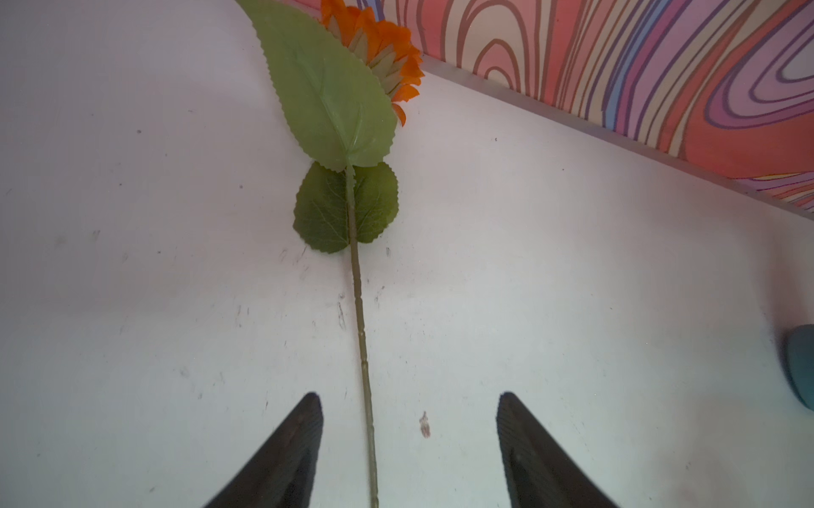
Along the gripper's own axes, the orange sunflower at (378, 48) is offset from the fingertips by 1.6 centimeters to the left, 11.2 centimeters up and 14.3 centimeters forward.
